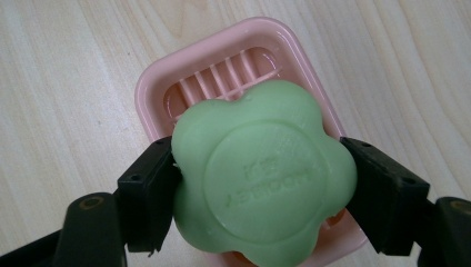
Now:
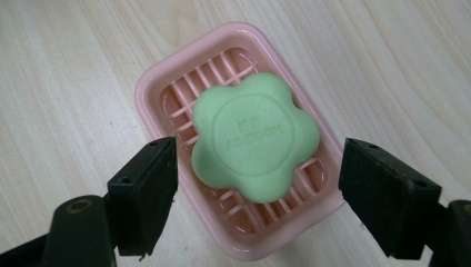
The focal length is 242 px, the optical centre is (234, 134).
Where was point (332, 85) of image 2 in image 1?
[356, 98]
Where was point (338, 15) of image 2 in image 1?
[370, 16]
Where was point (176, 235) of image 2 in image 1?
[167, 254]
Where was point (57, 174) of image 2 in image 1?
[34, 176]
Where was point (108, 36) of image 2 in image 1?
[100, 18]
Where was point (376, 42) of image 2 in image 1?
[410, 52]
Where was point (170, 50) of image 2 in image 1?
[173, 42]
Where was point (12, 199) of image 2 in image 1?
out of view
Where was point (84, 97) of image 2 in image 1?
[70, 89]
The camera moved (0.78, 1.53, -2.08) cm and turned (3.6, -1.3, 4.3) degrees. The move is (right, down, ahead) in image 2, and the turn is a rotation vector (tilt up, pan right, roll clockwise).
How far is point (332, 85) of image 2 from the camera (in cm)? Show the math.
Match in image 1: (356, 98)
Lens distortion: small
Without the rotation = (356, 98) rotated by (-3.6, 1.3, -4.3) degrees = (359, 104)
Shift in x = 359 − 332 = 27 px
Pixels from centre = 359 − 234 = 125 px
Depth = (focal length × move right − pixels from centre × move ahead) / shift = (242 × 0.78 − 125 × (-2.08)) / 27 = (188.76 − (-260)) / 27 = 448.76 / 27 = 16.6 cm
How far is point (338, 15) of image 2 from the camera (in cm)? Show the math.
Match in image 1: (370, 16)
Lens distortion: small
Without the rotation = (370, 16) rotated by (-3.6, 1.3, -4.3) degrees = (365, 23)
Shift in x = 365 − 338 = 27 px
Pixels from centre = 365 − 234 = 131 px
Depth = (focal length × move right − pixels from centre × move ahead) / shift = (242 × 0.78 − 131 × (-2.08)) / 27 = (188.76 − (-272.48)) / 27 = 461.24 / 27 = 17.1 cm
